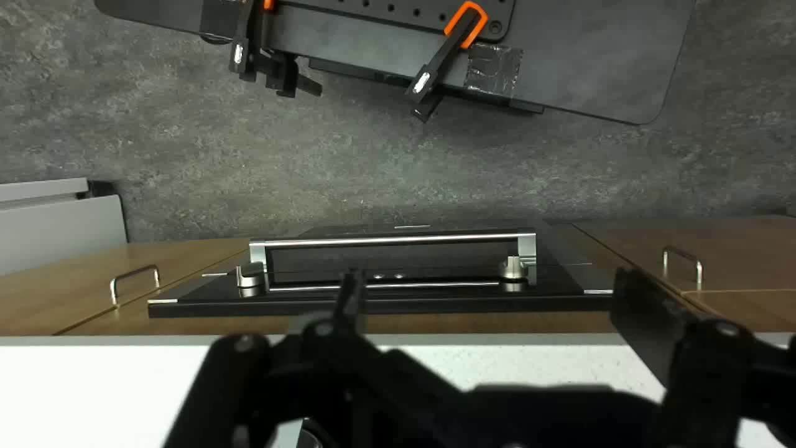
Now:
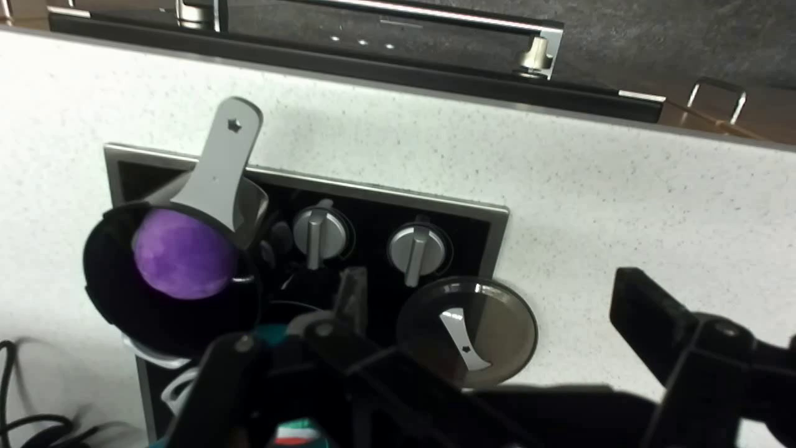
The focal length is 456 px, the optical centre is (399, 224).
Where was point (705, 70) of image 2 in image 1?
[692, 208]
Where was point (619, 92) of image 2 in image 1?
[584, 291]
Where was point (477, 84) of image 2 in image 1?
[470, 303]
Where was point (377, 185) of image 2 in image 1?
hidden
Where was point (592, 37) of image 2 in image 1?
[580, 199]
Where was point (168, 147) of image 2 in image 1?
hidden
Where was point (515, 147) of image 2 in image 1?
[499, 372]
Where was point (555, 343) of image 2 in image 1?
out of view
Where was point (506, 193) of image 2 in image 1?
hidden
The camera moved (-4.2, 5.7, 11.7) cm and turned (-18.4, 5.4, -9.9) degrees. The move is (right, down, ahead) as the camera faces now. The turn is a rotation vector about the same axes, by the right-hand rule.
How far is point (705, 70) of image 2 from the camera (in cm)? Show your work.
Match in image 1: (692, 208)
Lens distortion: small
Without the rotation = (692, 208) rotated by (18.4, -5.4, 9.9) degrees = (657, 109)
Shift in x = 657 - 705 = -48 px
Pixels from centre = 657 - 399 = 258 px
Depth = (focal length * move right - pixels from centre * move ahead) / shift = (456 * (-4.2) - 258 * 11.7) / (-48) = (-1915.2 - 3018.6) / (-48) = -4933.8 / (-48) = 102.8 cm
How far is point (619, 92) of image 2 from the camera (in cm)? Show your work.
Match in image 1: (584, 291)
Lens distortion: small
Without the rotation = (584, 291) rotated by (18.4, -5.4, 9.9) degrees = (534, 170)
Shift in x = 534 - 619 = -85 px
Pixels from centre = 534 - 399 = 135 px
Depth = (focal length * move right - pixels from centre * move ahead) / shift = (456 * (-4.2) - 135 * 11.7) / (-85) = (-1915.2 - 1579.5) / (-85) = -3494.7 / (-85) = 41.1 cm
